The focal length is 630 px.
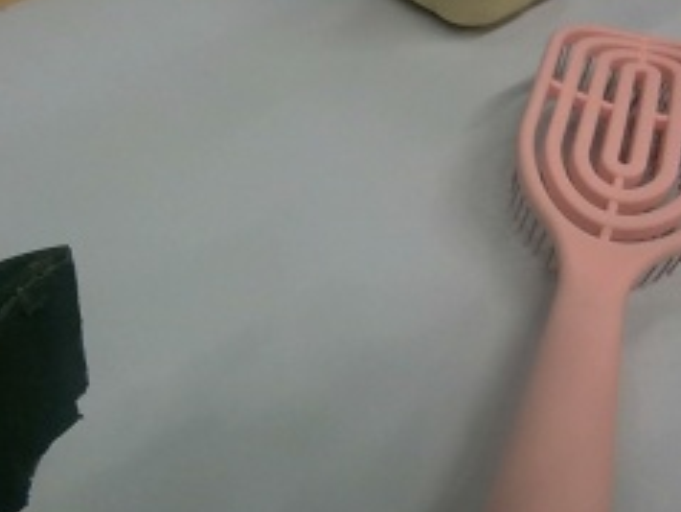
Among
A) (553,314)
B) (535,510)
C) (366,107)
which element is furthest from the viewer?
(366,107)

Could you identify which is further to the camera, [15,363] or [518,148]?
[518,148]

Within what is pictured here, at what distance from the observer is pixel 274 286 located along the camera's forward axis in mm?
226

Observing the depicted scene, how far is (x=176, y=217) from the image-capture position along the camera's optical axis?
24.7 centimetres

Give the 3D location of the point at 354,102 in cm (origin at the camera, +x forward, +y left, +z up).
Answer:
(28.1, -0.6, 6.9)

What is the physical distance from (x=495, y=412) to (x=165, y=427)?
0.104 m

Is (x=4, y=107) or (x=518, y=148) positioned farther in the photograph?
(x=4, y=107)

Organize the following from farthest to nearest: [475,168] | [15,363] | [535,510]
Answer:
[475,168] > [535,510] > [15,363]

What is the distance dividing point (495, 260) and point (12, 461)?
18.3cm

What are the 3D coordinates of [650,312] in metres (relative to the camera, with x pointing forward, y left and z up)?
(0.212, -0.105, -0.019)

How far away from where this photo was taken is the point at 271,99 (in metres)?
0.285

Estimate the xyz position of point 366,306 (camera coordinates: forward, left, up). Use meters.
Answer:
(0.218, -0.009, -0.017)

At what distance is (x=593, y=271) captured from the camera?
19.3cm

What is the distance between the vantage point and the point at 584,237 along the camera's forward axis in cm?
19.9

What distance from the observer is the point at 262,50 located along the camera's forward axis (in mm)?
306

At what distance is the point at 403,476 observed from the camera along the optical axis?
0.606 feet

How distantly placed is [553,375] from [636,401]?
0.143ft

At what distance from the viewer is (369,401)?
198mm

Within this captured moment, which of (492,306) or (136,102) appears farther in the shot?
(136,102)

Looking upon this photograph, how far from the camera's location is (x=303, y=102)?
28.3 cm

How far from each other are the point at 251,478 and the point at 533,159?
0.446 ft

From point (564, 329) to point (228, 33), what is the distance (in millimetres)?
227

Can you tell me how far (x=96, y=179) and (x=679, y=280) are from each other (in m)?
0.229
